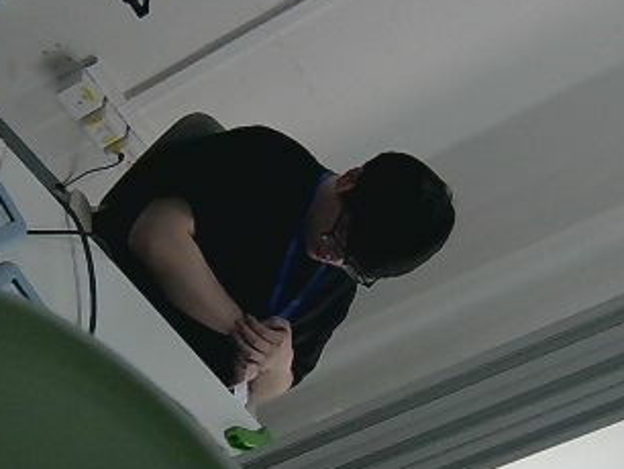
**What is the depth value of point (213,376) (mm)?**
About 1484mm

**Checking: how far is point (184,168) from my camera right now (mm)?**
About 1635mm

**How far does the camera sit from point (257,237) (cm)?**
About 166.9cm

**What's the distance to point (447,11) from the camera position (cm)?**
About 249.9cm

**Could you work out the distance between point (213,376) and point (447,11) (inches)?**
About 54.5in

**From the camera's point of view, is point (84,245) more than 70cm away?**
Yep

